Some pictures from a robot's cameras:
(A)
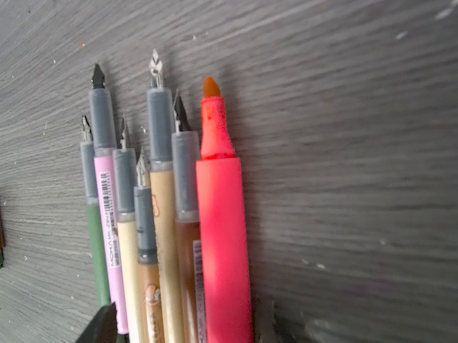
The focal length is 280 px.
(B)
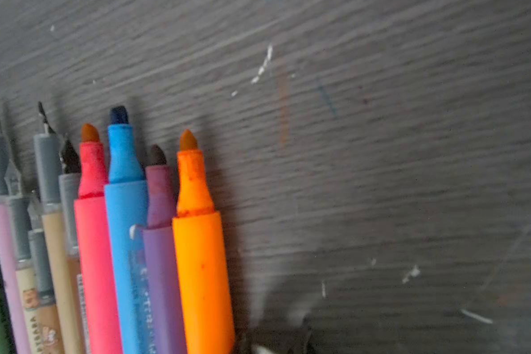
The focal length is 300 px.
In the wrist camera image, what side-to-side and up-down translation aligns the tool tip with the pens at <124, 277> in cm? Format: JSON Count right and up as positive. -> {"right_cm": -5, "up_cm": 1}
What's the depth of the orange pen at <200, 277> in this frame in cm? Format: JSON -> {"answer_cm": 9}
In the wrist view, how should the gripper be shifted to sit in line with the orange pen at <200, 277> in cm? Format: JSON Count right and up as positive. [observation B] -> {"right_cm": -2, "up_cm": 2}
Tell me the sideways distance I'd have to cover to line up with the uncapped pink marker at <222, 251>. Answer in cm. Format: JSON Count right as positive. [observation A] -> {"right_cm": 1}
